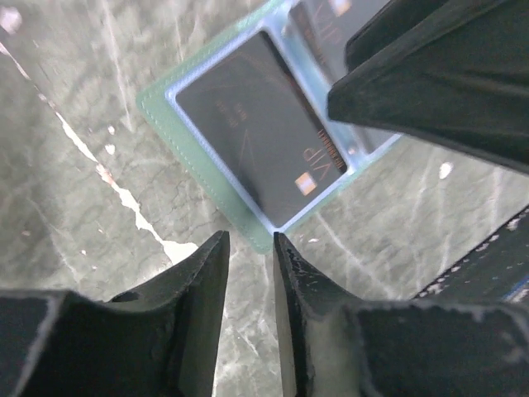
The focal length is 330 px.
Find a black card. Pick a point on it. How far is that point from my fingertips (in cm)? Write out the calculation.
Where the fingertips would meet: pixel (266, 241), depth: about 14.9 cm
Black card: pixel (246, 105), depth: about 15.9 cm
Forward = object depth - fingertip depth = 15.9 - 14.9 = 1.0 cm
Right of the fingertips: about -1.0 cm
Down from the fingertips: about -6.5 cm
Distance = sqrt(forward^2 + right^2 + down^2) = sqrt(1.0^2 + (-1.0)^2 + (-6.5)^2) = 6.7 cm
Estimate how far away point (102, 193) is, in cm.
15.3
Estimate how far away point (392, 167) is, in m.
0.200
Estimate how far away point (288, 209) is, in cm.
17.6
